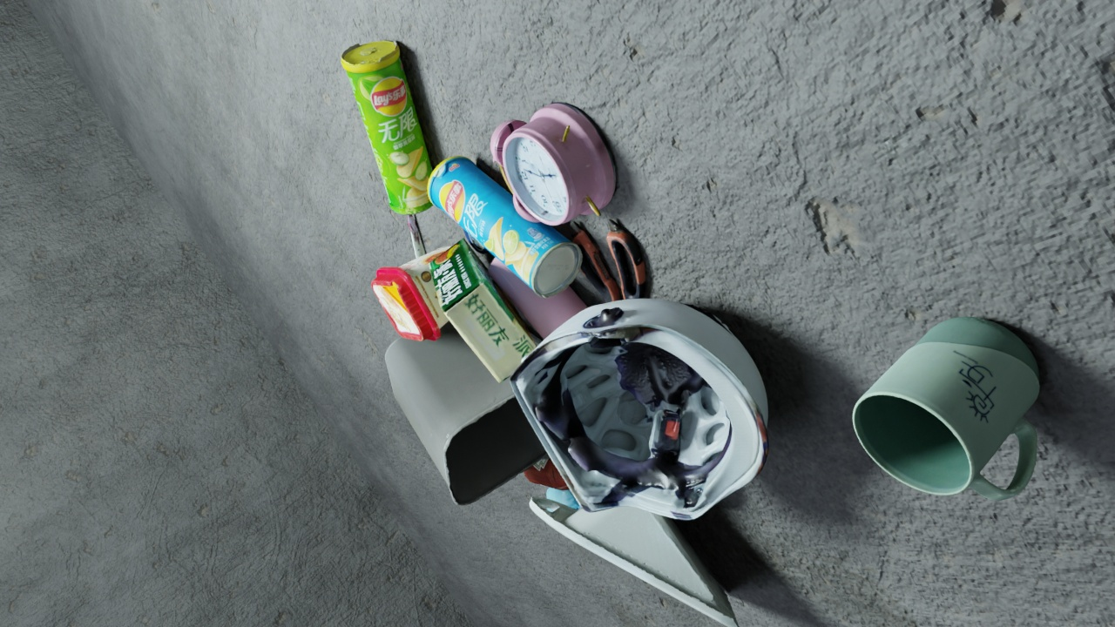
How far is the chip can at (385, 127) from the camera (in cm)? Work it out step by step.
Opposite edges: (365, 43), (422, 211)
Physical size across the view ≈ 22.7 cm
Apparent size = √((422 - 365)² + (211 - 43)²) = 177 px
Focal length ≈ 800 px
Depth = focal length · physical size / apparent size = 800 · 22.7 / 177 = 102.6 cm
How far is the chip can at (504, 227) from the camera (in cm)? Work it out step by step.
Opposite edges: (433, 169), (571, 282)
Physical size across the view ≈ 20.5 cm
Apparent size = √((571 - 433)² + (282 - 169)²) = 178 px
Depth = focal length · physical size / apparent size = 800 · 20.5 / 178 = 92.1 cm
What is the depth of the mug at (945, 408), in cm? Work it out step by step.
Opposite edges: (855, 404), (1034, 403)
Physical size across the view ≈ 12.2 cm
Apparent size = √((1034 - 855)² + (404 - 403)²) = 179 px
Depth = focal length · physical size / apparent size = 800 · 12.2 / 179 = 54.5 cm
